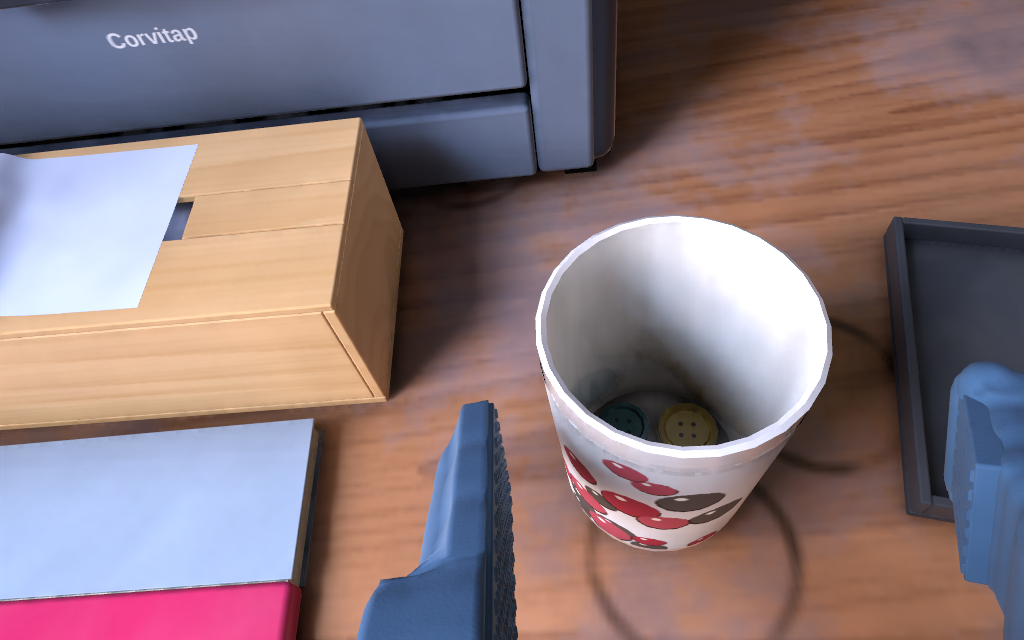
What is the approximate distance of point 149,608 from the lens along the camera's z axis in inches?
9.87

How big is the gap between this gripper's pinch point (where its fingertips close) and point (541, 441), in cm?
8.7

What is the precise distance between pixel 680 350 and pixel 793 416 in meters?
0.09

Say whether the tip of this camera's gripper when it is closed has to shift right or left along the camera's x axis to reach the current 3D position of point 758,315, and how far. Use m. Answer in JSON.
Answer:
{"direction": "right", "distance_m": 0.082}

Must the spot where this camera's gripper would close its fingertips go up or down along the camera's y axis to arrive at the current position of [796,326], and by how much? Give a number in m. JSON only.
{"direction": "up", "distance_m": 0.038}

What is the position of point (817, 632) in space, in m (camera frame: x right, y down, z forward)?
(0.108, 0.110, 0.233)

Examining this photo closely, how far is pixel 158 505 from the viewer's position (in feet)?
0.90

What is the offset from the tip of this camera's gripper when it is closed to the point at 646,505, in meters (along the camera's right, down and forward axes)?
(0.043, 0.017, 0.002)

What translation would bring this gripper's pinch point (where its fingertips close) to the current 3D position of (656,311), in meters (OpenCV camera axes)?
(0.055, -0.043, 0.041)

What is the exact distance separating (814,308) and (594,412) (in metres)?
0.12

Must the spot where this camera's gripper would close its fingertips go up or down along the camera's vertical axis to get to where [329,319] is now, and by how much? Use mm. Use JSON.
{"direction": "up", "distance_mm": 40}

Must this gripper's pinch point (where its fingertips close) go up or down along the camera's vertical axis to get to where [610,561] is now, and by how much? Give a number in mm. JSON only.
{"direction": "down", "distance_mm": 53}

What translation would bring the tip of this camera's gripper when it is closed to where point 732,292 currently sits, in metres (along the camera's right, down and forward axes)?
(0.075, -0.049, 0.018)

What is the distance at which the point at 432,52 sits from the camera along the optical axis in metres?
0.29

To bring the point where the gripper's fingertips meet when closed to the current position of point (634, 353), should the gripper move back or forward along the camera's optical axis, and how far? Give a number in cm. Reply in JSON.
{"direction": "forward", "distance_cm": 6.2}

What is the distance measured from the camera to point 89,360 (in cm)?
26.7

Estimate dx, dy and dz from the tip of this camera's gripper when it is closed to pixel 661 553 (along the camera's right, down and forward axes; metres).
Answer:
(0.059, 0.050, 0.054)

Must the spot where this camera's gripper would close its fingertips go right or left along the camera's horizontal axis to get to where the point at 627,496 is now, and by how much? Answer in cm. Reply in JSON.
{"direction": "right", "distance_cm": 3.7}

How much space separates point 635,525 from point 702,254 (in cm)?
9.4

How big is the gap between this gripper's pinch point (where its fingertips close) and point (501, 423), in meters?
0.09
